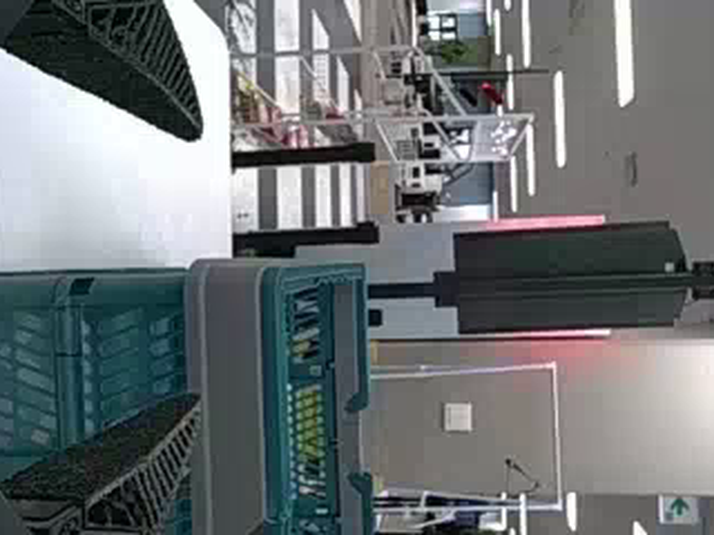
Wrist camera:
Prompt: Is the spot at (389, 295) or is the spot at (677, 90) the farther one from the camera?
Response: spot at (677, 90)

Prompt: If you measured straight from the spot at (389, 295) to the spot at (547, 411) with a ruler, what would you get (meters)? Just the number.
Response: 1.15

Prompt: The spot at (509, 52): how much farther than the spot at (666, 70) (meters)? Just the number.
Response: 3.00

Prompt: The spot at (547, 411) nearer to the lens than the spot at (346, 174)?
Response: Yes.

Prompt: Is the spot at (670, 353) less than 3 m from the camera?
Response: Yes.

